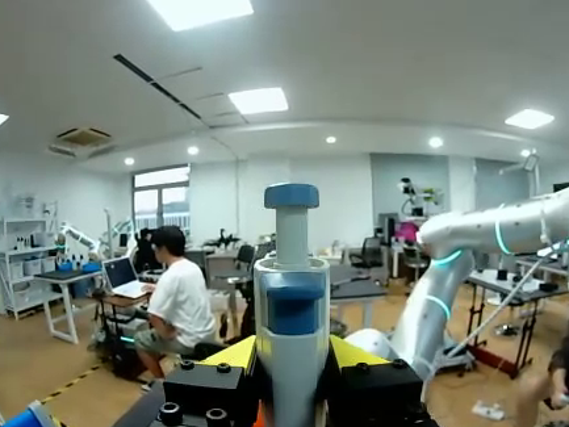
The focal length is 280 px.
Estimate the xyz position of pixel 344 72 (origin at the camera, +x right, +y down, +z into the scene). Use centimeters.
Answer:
(58.1, -139.4, 246.1)

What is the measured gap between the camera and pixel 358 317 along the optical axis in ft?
10.43

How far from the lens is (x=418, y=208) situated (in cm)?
216.8

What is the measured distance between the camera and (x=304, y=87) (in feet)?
9.15

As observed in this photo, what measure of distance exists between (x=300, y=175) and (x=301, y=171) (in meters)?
0.08

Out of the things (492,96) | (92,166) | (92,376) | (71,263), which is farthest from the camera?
(92,166)

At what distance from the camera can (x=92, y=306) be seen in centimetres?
340.8

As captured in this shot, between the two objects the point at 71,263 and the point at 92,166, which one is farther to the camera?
the point at 92,166

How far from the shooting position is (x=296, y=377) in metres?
0.09

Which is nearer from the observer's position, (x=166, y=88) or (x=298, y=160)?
(x=166, y=88)

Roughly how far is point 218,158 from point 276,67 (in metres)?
3.17

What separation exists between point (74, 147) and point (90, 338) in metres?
3.00

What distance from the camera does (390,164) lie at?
17.061 ft

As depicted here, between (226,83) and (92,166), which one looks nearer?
(226,83)

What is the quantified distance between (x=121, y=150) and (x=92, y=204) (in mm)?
1646

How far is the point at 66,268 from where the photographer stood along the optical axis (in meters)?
2.63

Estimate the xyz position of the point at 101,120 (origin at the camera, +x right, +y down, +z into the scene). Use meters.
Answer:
(-2.333, -1.240, 2.884)

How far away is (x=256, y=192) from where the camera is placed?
5344 millimetres

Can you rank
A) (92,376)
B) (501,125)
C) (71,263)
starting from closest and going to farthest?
1. (92,376)
2. (71,263)
3. (501,125)

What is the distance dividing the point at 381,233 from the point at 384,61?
139.56 inches

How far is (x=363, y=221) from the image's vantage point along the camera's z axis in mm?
5197

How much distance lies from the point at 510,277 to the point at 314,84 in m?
2.68

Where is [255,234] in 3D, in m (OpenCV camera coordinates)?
(-0.548, 0.399, 5.289)
